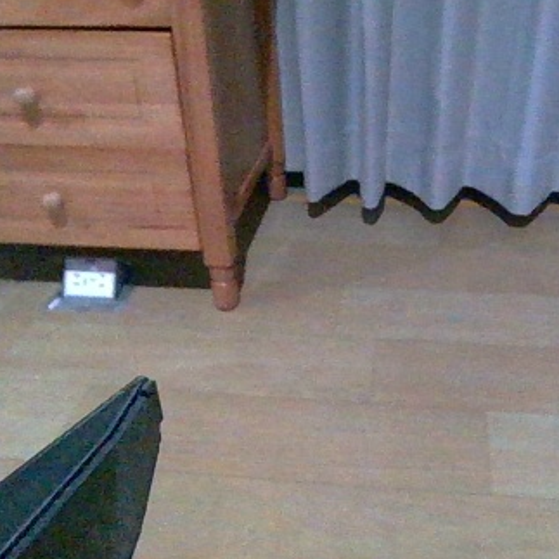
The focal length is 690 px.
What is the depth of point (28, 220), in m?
0.916
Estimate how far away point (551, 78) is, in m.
1.085
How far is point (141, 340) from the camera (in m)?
0.963
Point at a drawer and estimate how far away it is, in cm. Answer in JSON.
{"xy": [89, 87], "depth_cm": 82.0}
